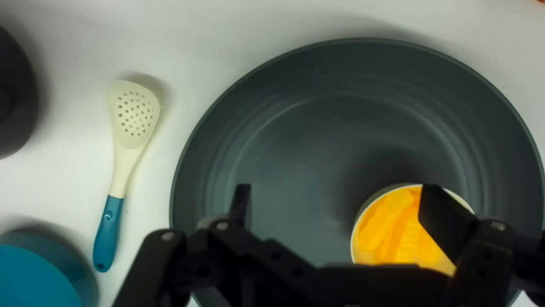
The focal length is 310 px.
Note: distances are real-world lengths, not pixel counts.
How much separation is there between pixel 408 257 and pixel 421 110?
101mm

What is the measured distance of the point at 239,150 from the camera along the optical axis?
229 millimetres

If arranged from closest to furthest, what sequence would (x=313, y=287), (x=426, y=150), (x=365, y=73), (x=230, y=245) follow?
1. (x=313, y=287)
2. (x=230, y=245)
3. (x=365, y=73)
4. (x=426, y=150)

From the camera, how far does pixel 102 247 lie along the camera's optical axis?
25.1cm

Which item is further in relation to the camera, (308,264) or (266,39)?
(266,39)

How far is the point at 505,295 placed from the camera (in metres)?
0.075

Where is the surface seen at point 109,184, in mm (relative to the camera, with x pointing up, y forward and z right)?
(-25, 250, -132)

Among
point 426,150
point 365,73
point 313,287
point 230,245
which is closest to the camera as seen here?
point 313,287

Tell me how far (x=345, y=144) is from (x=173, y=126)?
0.423 ft

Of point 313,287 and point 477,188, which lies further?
point 477,188

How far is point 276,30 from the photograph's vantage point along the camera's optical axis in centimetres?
21.6

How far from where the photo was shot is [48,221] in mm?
261

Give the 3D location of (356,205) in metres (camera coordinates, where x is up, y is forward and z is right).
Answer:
(-0.040, 0.242, 0.064)

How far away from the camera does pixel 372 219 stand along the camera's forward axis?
0.211 m

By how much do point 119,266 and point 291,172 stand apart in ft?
0.556

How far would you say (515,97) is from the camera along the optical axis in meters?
0.216

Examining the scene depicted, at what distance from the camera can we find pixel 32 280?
0.267m

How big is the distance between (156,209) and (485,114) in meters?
0.245

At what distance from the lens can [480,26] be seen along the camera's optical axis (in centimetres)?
20.7

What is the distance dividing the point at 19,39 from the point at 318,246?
0.273 metres

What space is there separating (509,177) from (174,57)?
24.5cm

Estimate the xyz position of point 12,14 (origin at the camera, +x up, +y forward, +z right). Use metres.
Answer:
(0.099, 0.223, -0.186)

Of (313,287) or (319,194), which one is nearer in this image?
(313,287)
